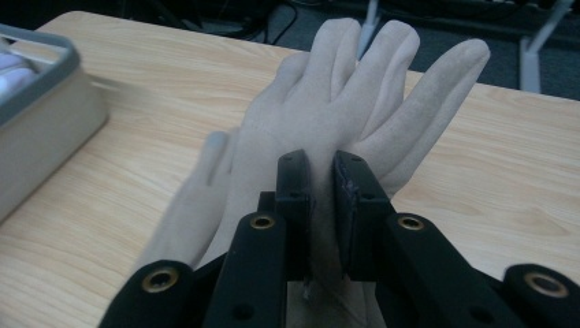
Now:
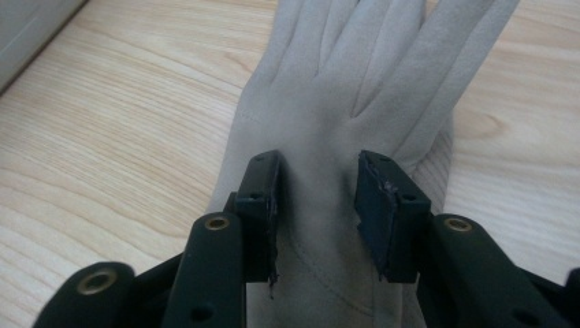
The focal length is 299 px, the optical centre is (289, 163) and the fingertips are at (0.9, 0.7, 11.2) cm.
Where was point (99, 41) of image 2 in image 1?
[97, 162]
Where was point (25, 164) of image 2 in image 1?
[45, 238]
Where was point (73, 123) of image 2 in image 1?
[77, 214]
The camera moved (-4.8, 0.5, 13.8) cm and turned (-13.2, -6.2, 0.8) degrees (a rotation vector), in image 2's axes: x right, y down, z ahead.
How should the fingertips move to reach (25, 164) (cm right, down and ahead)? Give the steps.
Match in image 1: (45, 238)
Lens distortion: small
With the camera's turn undone = (45, 238) rotated by (13.2, 6.2, -0.8) degrees = (101, 167)
Shift in x = 101 - 25 = 76 px
Pixels from centre = 101 - 289 = -188 px
Depth = (focal length × move right - pixels from centre × move ahead) / shift = (299 × (-4.8) - (-188) × 13.8) / 76 = (-1435.2 - (-2594.4)) / 76 = 1159.2 / 76 = 15.3 cm
Right of the camera ≈ -13.7 cm
Down from the camera ≈ 0.1 cm
From the fingertips = (right, down, depth) - fingertips = (-13.7, 0.1, 15.3) - (0.9, 0.7, 11.2) = (-14.6, -0.6, 4.1) cm
Between the fingers? no
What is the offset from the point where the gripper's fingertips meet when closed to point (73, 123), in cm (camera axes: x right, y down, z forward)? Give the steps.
Match in image 1: (77, 214)
Lens distortion: small
With the camera's turn undone = (77, 214) rotated by (13.2, 6.2, -0.8) degrees = (125, 146)
Shift in x = 125 - 73 = 52 px
Pixels from centre = 125 - 289 = -164 px
Depth = (focal length × move right - pixels from centre × move ahead) / shift = (299 × (-4.8) - (-164) × 13.8) / 52 = (-1435.2 - (-2263.2)) / 52 = 828 / 52 = 15.9 cm
Right of the camera ≈ -11.7 cm
Down from the camera ≈ -2.1 cm
From the fingertips = (right, down, depth) - fingertips = (-11.7, -2.1, 15.9) - (0.9, 0.7, 11.2) = (-12.6, -2.8, 4.7) cm
Between the fingers? no
